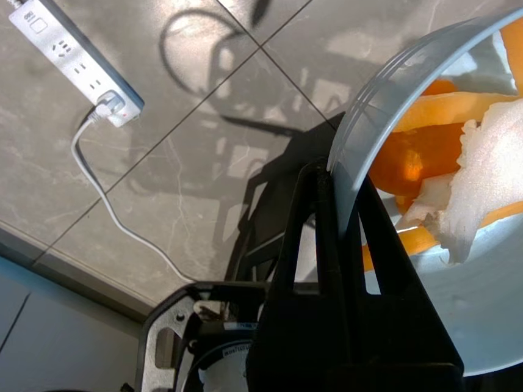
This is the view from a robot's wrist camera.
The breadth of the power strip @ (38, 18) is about 6.2 cm.
